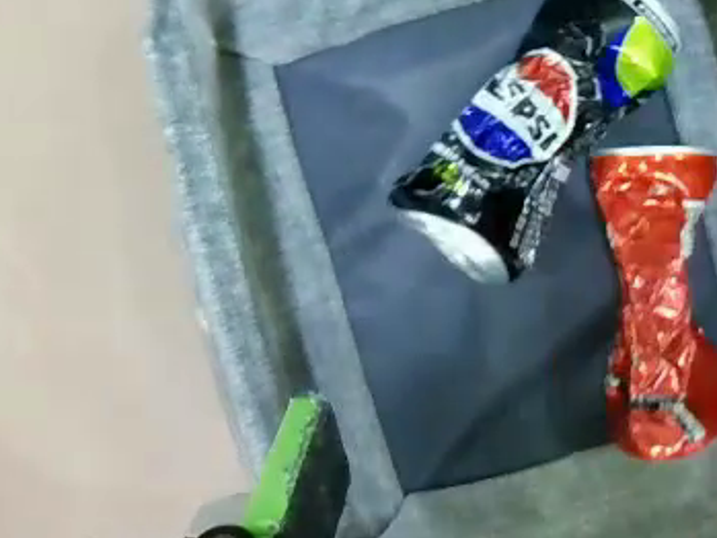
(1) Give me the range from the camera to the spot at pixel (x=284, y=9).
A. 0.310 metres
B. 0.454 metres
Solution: A.
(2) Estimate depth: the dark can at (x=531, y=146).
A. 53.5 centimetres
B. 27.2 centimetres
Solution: B.
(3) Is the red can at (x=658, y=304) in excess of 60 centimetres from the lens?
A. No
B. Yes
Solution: A.
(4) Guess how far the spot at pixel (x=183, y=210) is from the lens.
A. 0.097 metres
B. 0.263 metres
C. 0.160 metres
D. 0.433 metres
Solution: B.
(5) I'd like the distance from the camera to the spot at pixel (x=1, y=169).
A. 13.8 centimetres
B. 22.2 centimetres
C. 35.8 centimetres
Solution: C.
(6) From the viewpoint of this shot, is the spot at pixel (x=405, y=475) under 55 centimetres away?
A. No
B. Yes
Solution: B.
